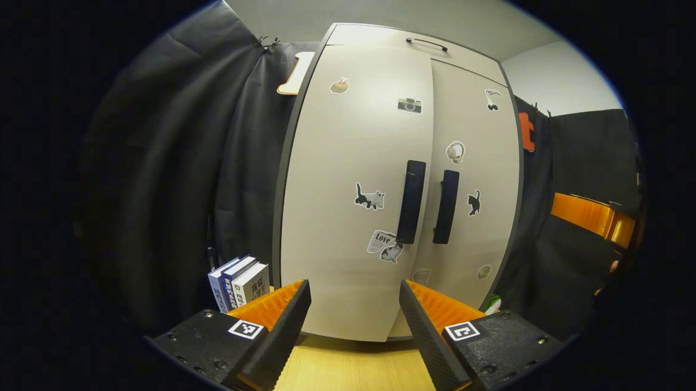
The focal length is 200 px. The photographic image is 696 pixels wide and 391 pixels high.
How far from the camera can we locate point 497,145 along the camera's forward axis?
29.2 centimetres

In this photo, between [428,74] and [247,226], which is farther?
[247,226]

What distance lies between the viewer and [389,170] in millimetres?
295

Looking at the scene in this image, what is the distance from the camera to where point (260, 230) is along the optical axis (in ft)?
2.354

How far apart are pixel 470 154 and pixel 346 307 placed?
39.9 centimetres

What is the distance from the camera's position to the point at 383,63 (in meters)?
0.295

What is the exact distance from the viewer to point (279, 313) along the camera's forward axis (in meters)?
0.088

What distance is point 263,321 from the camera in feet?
0.247

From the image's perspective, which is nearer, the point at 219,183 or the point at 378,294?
the point at 378,294

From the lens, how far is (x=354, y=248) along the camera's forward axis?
0.301 m

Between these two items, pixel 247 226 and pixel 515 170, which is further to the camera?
pixel 247 226

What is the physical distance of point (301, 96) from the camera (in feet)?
1.072

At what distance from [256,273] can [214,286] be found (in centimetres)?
14.1

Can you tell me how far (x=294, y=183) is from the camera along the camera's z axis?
31.1cm

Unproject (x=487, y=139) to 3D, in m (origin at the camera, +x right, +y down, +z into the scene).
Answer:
(0.276, -0.129, 0.294)

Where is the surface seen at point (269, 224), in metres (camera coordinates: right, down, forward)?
(-0.316, 0.132, 0.720)

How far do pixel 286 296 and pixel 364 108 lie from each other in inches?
12.62

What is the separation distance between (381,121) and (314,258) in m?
0.285

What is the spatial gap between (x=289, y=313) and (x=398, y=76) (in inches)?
16.28

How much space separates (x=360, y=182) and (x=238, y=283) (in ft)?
1.345

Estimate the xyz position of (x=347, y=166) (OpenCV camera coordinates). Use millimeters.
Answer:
(-1, -52, 302)
